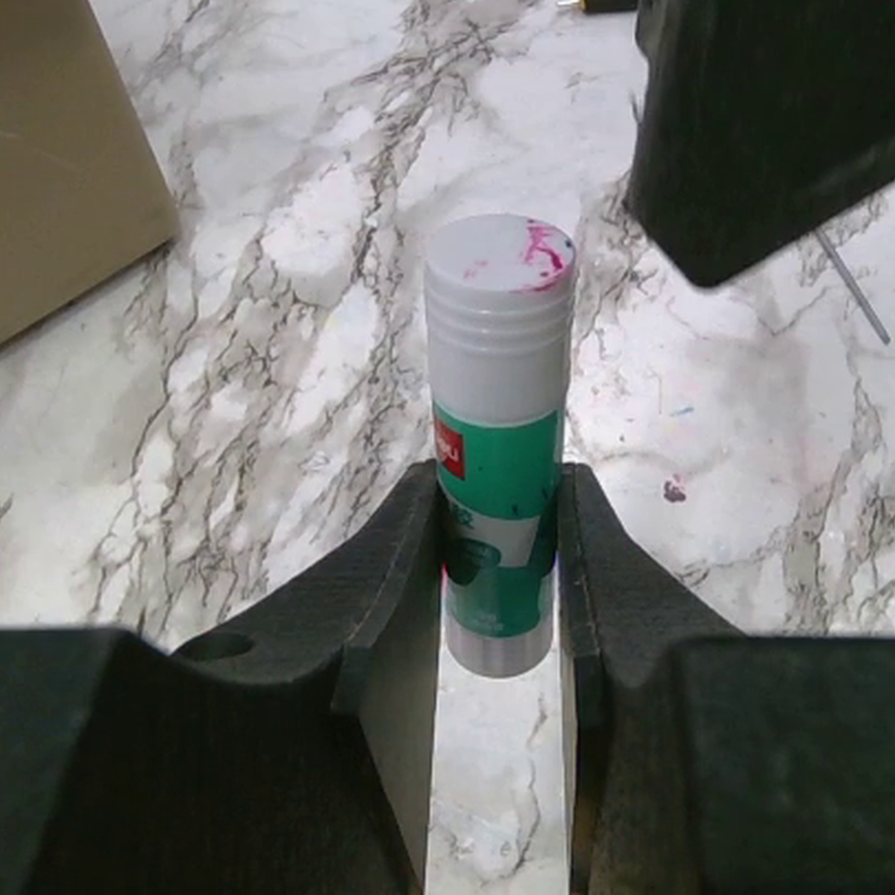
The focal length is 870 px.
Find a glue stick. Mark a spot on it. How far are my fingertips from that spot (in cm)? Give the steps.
Where the fingertips would meet: pixel (503, 486), depth ~ 14.9 cm
Glue stick: pixel (499, 283), depth ~ 10.5 cm
Forward = object depth - fingertip depth = 10.5 - 14.9 = -4.4 cm
Right of the fingertips ~ 0.1 cm
Down from the fingertips ~ -3.0 cm
Total distance = sqrt(forward**2 + right**2 + down**2) = sqrt((-4.4)**2 + 0.1**2 + (-3.0)**2) = 5.3 cm
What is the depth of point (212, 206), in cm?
40.5
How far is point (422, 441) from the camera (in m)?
0.347
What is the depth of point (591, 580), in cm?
9.4
